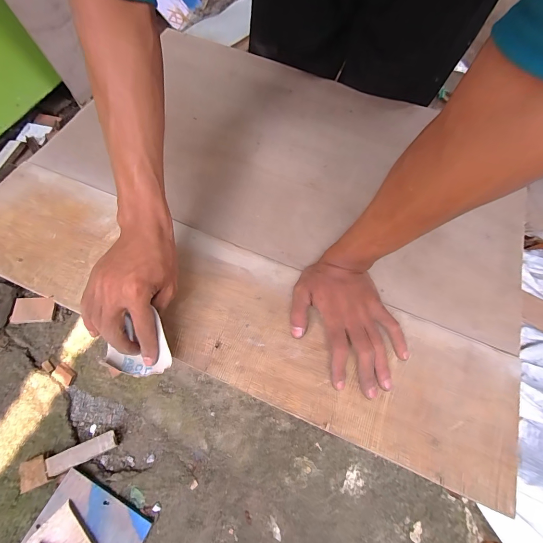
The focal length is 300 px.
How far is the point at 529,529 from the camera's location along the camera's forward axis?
2.420 feet

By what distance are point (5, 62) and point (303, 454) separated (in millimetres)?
1707

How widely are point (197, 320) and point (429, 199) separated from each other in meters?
0.272

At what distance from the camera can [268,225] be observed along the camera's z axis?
454mm

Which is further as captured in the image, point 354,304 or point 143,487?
point 143,487

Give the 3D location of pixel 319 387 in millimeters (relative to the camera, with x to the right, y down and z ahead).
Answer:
(52, 132, 347)

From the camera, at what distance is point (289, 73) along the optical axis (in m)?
0.622

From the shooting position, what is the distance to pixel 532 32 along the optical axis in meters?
0.163

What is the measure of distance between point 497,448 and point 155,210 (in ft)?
1.458

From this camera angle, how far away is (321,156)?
20.99 inches

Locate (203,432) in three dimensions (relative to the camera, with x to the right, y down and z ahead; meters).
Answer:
(-0.184, 0.433, 0.795)

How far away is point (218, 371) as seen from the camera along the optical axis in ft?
1.126

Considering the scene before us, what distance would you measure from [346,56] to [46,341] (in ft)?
3.430

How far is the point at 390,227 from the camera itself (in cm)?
28.7

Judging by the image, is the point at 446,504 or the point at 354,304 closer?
the point at 354,304

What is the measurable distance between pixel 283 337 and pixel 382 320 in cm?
12.1

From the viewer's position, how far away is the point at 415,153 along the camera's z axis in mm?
237

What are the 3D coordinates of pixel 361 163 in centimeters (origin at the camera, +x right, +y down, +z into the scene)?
(15.0, -18.3, 53.3)

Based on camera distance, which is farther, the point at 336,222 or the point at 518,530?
the point at 518,530

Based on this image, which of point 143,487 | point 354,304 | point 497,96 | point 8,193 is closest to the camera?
point 497,96

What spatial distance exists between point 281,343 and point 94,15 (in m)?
0.376

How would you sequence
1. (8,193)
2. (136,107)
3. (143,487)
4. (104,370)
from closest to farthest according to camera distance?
1. (136,107)
2. (8,193)
3. (143,487)
4. (104,370)

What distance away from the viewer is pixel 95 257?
390mm
